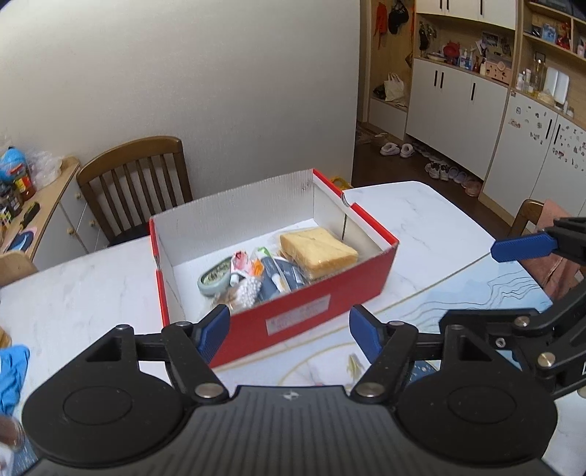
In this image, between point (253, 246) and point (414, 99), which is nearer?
point (253, 246)

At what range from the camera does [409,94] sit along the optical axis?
2.203 meters

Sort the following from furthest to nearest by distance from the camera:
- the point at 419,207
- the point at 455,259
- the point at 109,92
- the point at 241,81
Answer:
the point at 241,81 > the point at 109,92 > the point at 419,207 > the point at 455,259

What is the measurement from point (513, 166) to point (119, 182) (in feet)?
7.941

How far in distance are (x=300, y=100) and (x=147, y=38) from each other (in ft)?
2.342

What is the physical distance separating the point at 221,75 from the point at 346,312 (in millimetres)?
988

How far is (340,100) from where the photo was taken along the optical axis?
117.6 centimetres

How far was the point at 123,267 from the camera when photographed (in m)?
0.451

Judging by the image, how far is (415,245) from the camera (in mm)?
469

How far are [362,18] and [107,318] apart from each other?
3308mm

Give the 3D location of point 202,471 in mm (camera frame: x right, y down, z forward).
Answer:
(-15, 41, 34)

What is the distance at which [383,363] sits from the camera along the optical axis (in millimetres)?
73

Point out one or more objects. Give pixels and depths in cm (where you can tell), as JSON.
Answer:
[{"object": "red box", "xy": [293, 307], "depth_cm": 29.3}, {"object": "small red-and-white packet", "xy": [240, 262], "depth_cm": 39.5}, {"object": "white marble table", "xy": [421, 219], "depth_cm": 52.3}, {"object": "blue cloth", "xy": [13, 370]}]

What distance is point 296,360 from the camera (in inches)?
12.88

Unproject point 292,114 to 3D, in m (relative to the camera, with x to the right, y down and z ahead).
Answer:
(0.012, -0.584, 1.139)

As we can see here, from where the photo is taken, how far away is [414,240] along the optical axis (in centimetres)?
48.0

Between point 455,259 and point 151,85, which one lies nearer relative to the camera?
point 455,259

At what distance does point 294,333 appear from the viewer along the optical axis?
343 millimetres
